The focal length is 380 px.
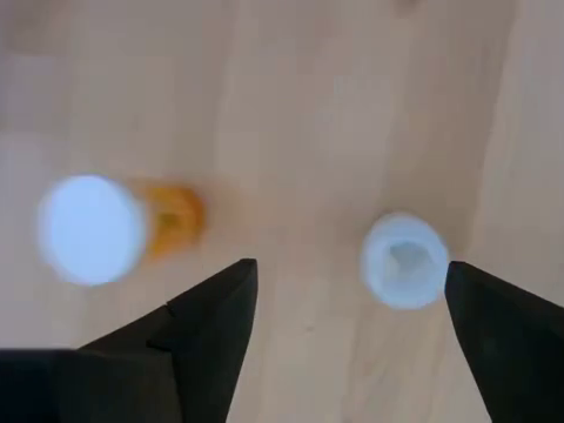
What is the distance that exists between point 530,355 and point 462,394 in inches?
5.95

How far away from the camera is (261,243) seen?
0.699 ft

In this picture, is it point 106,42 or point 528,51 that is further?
point 106,42

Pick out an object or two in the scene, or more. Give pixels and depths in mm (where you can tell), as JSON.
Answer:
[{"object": "clear bottle", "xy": [405, 259]}, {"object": "orange white-capped bottle", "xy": [115, 229], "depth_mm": 160}]

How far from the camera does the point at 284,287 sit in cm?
21.1

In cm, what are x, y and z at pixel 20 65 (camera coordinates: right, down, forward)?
(-15.8, -8.9, 24.6)

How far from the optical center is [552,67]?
6.69 inches

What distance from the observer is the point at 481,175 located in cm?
18.1

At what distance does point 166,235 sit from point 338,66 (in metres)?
0.12

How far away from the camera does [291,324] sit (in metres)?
0.21

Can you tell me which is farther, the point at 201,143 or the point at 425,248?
the point at 201,143

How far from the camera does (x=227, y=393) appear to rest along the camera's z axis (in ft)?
0.28

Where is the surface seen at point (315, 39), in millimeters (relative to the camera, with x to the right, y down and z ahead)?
(18, -90, 199)

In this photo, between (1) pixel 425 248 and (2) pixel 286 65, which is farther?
(2) pixel 286 65

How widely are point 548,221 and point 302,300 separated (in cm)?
13.1

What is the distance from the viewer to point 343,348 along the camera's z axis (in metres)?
0.20

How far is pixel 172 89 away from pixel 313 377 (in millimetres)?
180

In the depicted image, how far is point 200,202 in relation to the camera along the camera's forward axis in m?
0.22
